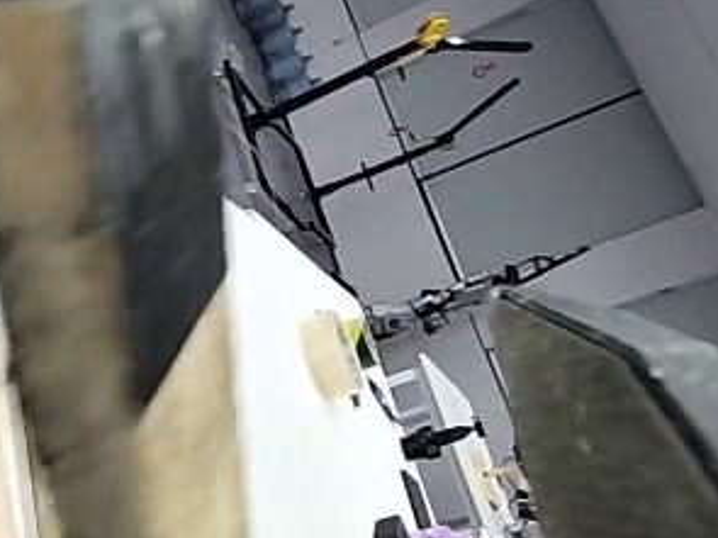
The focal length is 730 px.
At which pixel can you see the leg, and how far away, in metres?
(98,305), 0.068 metres

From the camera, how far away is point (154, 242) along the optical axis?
72mm

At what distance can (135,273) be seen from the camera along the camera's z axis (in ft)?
0.23

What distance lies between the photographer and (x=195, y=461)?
86mm

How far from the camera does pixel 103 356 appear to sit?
0.07m

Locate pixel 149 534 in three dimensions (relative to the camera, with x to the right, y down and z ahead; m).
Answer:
(-0.023, 0.029, 0.079)

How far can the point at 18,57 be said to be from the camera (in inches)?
2.28

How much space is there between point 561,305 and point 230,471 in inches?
1.85

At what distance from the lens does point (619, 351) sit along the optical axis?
69 mm

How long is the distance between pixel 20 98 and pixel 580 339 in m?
0.06

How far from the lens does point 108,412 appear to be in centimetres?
7.2

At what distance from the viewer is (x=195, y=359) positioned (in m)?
0.08

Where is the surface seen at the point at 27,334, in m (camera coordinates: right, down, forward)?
(-0.032, 0.006, 0.068)
